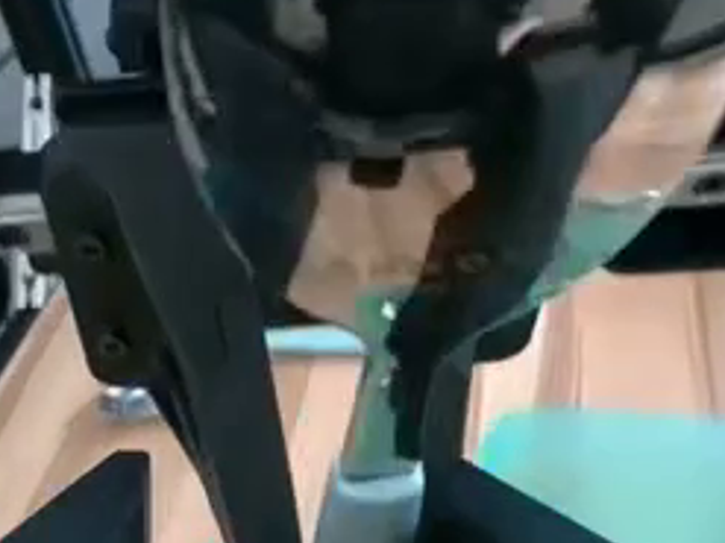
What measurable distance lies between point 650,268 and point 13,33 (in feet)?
1.654

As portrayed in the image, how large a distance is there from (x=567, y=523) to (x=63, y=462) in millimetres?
423

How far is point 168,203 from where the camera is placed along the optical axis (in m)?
0.135

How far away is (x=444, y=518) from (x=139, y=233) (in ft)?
0.208

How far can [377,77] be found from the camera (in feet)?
0.251

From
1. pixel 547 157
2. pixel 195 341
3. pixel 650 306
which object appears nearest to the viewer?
pixel 547 157

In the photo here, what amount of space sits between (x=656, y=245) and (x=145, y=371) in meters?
0.100

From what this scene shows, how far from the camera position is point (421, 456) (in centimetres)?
10.4

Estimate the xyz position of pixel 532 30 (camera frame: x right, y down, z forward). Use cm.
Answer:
(1.2, -1.8, 7.5)

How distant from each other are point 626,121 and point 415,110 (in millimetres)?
17

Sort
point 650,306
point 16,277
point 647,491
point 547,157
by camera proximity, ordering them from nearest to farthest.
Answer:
point 547,157
point 16,277
point 647,491
point 650,306

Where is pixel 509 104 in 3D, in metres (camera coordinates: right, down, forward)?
(0.011, -0.013, 0.078)

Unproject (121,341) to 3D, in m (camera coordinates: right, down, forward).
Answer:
(-0.041, 0.012, 0.158)

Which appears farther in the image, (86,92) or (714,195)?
(714,195)

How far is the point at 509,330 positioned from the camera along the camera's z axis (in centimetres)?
17.1

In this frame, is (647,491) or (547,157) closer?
(547,157)

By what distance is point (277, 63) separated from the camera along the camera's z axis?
78 millimetres

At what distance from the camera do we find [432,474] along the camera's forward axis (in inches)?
3.97

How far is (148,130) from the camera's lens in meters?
0.136

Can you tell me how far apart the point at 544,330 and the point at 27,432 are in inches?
10.75

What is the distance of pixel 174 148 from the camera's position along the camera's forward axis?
0.136m

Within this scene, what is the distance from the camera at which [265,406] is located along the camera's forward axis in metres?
0.126

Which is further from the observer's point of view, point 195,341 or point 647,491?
point 647,491
